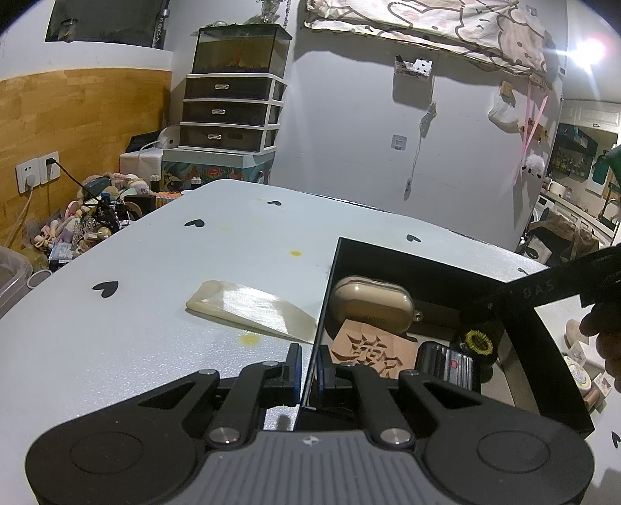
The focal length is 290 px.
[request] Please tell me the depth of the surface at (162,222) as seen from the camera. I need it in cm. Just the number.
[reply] 37.4
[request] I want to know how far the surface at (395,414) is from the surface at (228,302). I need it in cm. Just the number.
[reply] 20.4
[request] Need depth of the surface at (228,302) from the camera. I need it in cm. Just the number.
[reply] 24.7
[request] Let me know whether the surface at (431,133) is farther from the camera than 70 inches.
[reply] no
